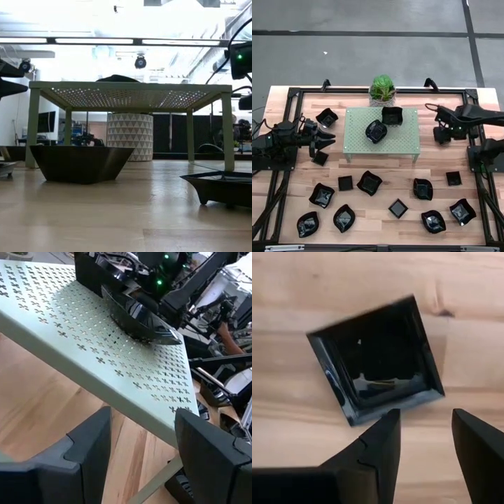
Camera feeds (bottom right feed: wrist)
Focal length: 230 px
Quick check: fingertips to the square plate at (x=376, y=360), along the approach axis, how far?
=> About 41 millimetres
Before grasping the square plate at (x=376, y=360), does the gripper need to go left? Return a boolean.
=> True
